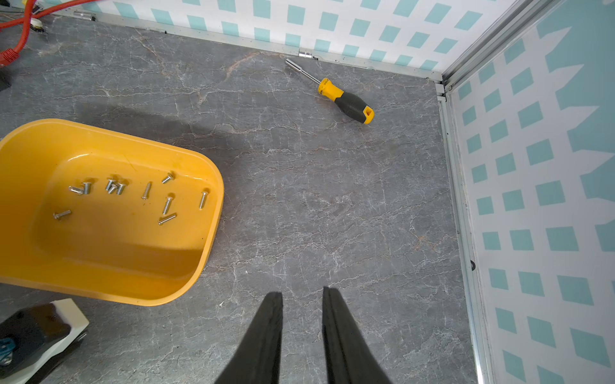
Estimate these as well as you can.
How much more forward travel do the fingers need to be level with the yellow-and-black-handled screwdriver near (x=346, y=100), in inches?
13.4

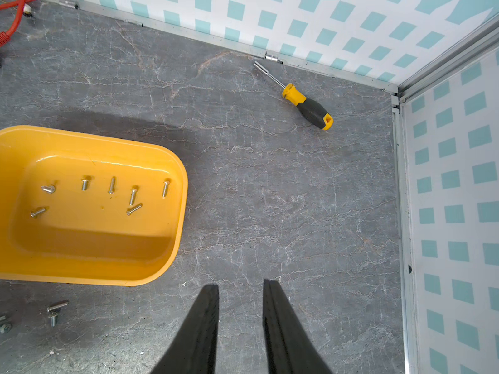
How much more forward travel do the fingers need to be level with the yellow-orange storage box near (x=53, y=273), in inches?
4.2

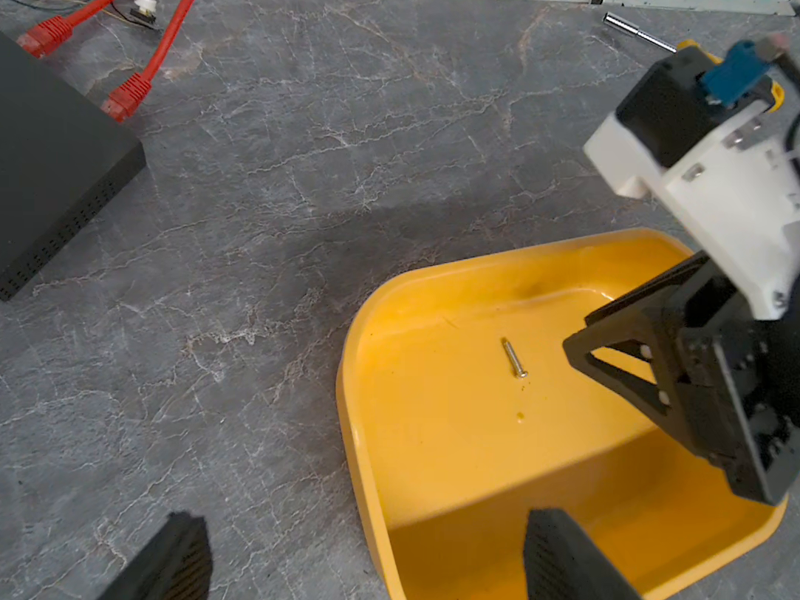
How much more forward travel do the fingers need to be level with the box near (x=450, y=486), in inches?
5.2

